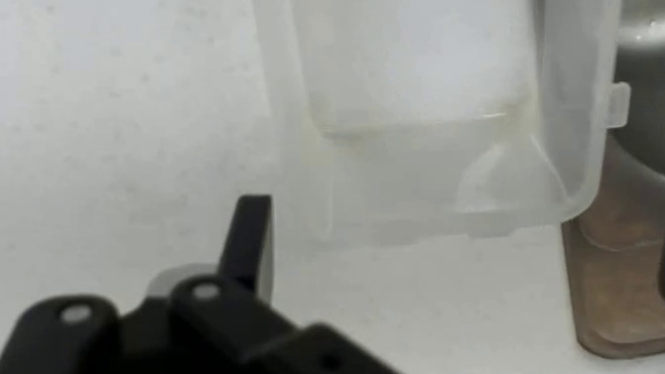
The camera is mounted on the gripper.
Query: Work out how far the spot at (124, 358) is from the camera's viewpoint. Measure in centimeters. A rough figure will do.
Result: Somewhere near 11cm.
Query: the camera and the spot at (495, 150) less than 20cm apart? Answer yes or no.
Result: No
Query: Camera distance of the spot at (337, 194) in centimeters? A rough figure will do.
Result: Approximately 38cm.
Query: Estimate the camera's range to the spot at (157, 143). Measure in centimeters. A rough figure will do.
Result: Estimated at 36cm.
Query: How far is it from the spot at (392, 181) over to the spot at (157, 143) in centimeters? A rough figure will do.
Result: About 12cm, straight-line.
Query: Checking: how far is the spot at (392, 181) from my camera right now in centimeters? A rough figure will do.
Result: It's roughly 37cm from the lens.
